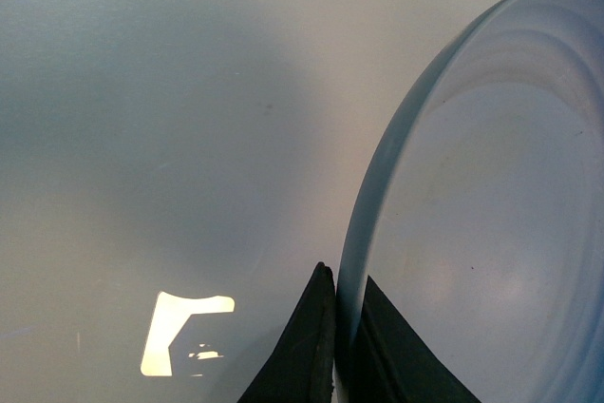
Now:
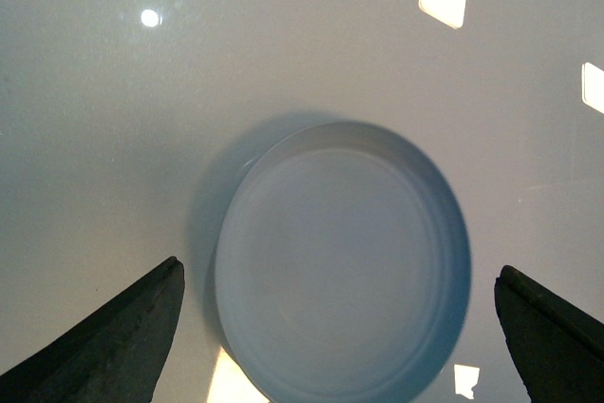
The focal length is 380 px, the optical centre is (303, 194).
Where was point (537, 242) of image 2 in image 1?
hidden
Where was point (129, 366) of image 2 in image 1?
on the gripper
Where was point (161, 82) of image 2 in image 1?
out of view
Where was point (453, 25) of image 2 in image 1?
out of view
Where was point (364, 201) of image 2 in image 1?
[186, 106]
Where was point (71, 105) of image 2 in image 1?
out of view
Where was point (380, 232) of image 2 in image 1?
[204, 139]
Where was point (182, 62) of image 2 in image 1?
out of view
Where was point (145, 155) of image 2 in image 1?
out of view
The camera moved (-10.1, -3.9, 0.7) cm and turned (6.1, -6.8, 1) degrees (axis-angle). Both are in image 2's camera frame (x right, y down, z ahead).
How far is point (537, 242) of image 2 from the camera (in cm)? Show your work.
Match in image 1: hidden, so can't triangulate
Estimated depth ≈ 37.7 cm
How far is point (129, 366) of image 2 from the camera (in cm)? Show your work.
Match in image 1: it moves with the camera, so can't triangulate
Estimated depth ≈ 7.6 cm
